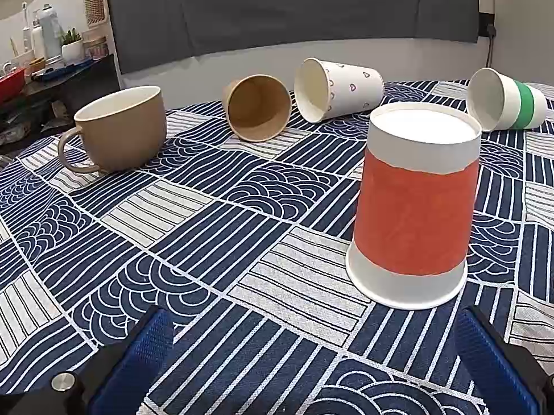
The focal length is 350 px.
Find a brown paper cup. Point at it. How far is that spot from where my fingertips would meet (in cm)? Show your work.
Where the fingertips would meet: pixel (310, 301), depth ≈ 13.1 cm
Brown paper cup: pixel (256, 115), depth ≈ 38.4 cm
Ahead = object depth − fingertip depth = 38.4 − 13.1 = 25.3 cm
Right of the fingertips ≈ -6.2 cm
Down from the fingertips ≈ -14.3 cm
Distance = √(ahead² + right² + down²) = √(25.3² + (-6.2)² + (-14.3)²) = 29.7 cm
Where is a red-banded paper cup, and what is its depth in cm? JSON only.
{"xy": [413, 210], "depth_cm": 14.8}
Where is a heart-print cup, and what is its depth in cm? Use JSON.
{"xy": [339, 96], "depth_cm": 36.1}
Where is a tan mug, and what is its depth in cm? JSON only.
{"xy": [123, 136], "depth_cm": 29.2}
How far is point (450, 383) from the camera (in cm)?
13.5
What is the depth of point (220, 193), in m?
0.279
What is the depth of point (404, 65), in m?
1.022
